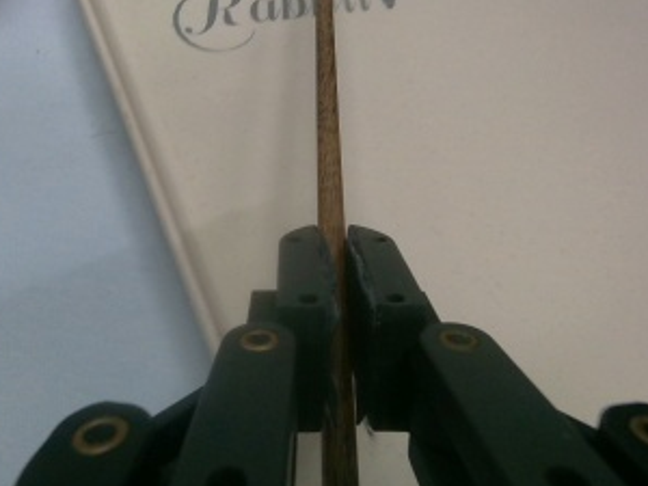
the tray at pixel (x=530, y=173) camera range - 18.6 cm
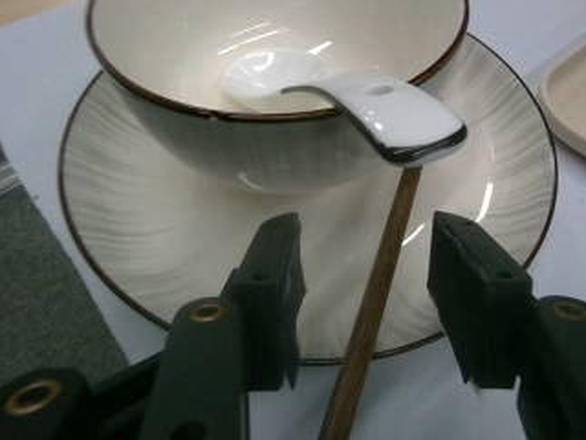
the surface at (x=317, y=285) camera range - 14.3 cm
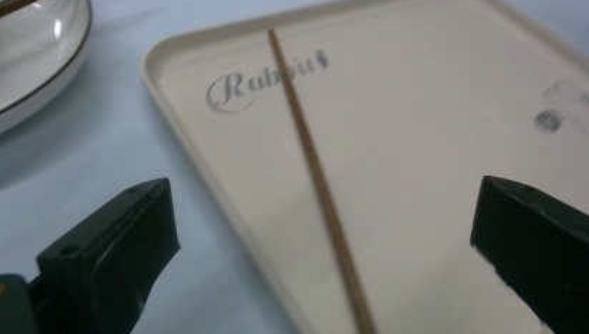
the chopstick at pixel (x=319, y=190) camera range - 17.2 cm
